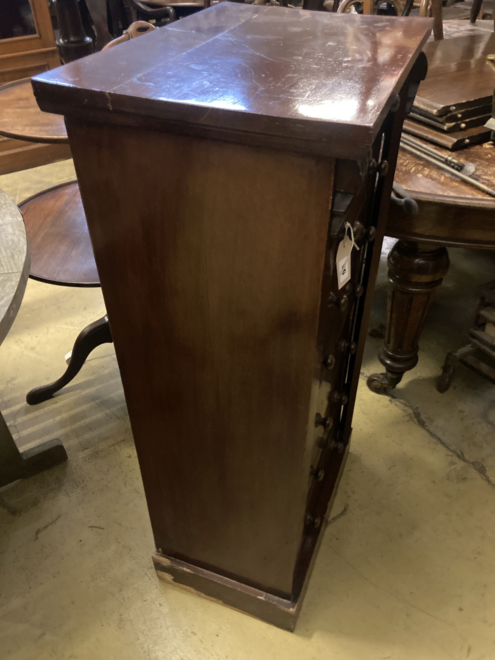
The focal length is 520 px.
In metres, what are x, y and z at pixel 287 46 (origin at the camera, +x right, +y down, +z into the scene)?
(0.06, -0.42, 0.77)

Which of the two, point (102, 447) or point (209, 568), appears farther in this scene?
point (102, 447)

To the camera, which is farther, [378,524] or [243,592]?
[378,524]

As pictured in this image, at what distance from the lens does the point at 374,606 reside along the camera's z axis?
121 centimetres

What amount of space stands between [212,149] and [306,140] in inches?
4.8

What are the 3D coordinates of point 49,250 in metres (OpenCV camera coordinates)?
(-0.55, -0.22, 1.46)

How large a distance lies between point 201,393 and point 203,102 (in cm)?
46

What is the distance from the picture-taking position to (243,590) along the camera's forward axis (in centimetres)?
114

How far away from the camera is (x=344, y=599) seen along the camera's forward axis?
4.00 feet

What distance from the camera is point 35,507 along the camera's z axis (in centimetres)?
142

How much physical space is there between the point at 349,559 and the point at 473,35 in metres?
1.88

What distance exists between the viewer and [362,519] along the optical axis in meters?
1.38

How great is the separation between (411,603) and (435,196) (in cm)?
92

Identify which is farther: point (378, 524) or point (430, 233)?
point (378, 524)

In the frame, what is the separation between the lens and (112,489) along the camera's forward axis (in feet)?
4.78

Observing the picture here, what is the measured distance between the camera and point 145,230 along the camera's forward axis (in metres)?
0.71

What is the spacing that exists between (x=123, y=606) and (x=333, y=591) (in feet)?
1.61

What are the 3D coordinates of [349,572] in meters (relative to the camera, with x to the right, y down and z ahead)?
(0.25, 0.59, 1.27)

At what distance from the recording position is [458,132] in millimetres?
1258

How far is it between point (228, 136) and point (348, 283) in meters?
0.38

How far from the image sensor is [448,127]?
4.10 ft
